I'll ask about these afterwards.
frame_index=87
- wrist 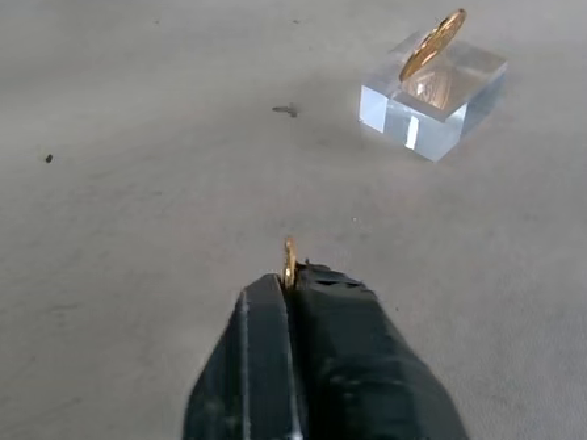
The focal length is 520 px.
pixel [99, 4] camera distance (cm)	22.9
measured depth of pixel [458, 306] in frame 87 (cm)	12.8
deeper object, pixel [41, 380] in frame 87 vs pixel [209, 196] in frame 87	pixel [209, 196] in frame 87
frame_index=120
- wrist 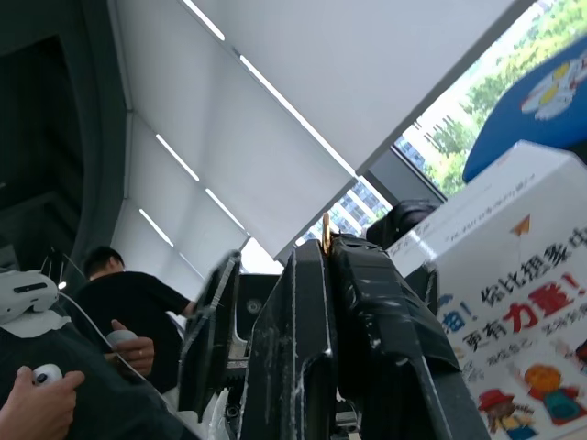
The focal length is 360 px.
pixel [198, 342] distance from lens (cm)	12.1
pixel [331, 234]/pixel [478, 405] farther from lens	pixel [478, 405]
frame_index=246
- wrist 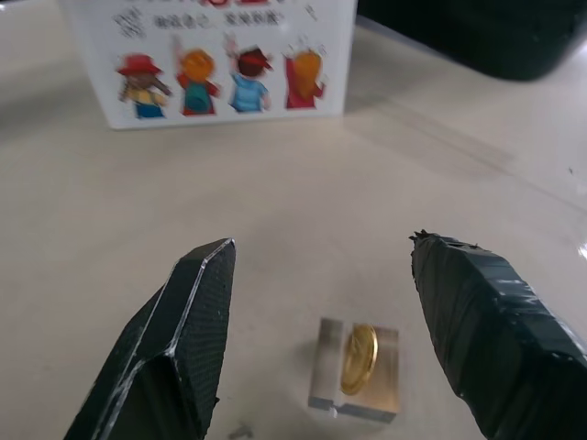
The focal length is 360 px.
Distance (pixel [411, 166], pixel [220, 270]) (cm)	17.1
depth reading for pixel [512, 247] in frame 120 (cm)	20.6
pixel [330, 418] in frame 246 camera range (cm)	12.7
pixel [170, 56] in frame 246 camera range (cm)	21.3
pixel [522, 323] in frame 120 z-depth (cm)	21.5
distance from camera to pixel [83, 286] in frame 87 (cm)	13.6
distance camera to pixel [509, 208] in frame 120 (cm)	20.2
